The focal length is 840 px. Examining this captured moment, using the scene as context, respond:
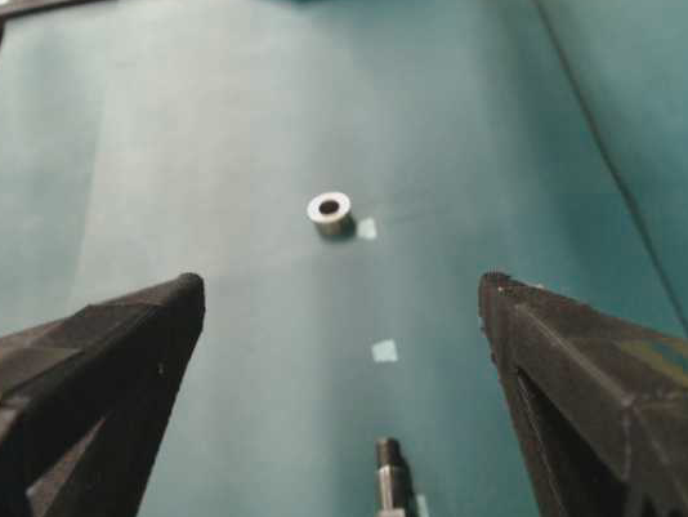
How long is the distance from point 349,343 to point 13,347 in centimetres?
33.9

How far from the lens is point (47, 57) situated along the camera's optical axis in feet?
2.210

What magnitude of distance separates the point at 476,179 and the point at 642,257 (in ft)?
0.360

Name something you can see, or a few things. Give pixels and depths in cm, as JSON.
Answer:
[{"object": "scrap", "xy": [384, 352], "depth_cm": 43.4}, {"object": "shaft", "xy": [389, 480], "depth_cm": 37.4}, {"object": "washer", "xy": [327, 210], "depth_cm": 50.5}]

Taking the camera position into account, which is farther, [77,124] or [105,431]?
[77,124]

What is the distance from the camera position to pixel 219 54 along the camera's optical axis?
639 mm

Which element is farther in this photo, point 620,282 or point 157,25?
point 157,25

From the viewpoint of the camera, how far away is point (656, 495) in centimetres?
8.4

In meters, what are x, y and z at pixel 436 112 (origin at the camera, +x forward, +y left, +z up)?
(0.556, -0.061, 0.097)

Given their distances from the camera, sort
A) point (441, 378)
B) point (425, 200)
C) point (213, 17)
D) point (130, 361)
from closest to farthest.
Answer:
point (130, 361), point (441, 378), point (425, 200), point (213, 17)

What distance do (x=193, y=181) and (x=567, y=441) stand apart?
44.9cm

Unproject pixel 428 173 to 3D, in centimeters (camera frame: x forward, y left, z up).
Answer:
(51.9, -5.2, 5.3)

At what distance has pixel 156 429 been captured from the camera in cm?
13.3

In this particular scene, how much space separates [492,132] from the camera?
0.535 m

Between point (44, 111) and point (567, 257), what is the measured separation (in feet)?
1.302

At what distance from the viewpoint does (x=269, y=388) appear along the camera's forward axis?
42.9 cm

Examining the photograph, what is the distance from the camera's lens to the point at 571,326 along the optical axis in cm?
11.5

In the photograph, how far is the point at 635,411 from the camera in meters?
0.088
